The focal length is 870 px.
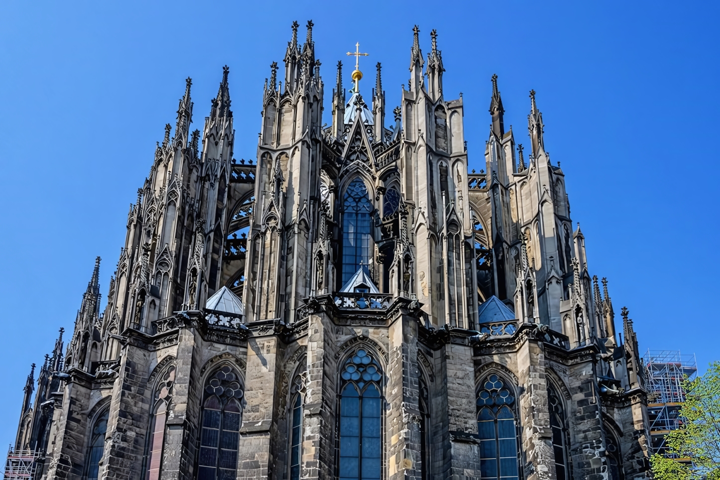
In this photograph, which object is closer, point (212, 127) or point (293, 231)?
point (293, 231)

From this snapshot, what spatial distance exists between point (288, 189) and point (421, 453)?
14277 mm

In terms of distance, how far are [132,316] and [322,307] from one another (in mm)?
9157

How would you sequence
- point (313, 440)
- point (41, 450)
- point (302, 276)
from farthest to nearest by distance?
point (41, 450), point (302, 276), point (313, 440)

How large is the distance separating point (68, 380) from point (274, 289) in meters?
11.2

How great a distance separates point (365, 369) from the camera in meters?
36.3

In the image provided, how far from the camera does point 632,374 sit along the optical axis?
44156 mm

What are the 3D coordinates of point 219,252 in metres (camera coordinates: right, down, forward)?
(-7.47, 0.65, 46.09)

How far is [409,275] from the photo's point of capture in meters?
37.4

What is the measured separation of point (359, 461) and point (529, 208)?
63.7 ft

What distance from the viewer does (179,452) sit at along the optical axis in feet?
111

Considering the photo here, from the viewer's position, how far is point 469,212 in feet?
140

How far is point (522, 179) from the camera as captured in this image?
49.2 m

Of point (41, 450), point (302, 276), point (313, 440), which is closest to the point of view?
point (313, 440)

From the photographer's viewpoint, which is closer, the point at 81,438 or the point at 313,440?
the point at 313,440

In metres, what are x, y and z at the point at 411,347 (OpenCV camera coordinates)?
(2.09, 4.38, 35.16)

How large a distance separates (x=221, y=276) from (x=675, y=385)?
37.3 metres

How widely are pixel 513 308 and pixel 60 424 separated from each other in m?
22.5

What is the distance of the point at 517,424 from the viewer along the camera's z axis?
120 ft

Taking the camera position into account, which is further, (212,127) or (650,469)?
(212,127)

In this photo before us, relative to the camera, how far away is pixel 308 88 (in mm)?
45219

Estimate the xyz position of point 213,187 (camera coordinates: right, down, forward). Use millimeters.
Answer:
(-8072, -2902, 47781)

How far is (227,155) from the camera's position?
1966 inches
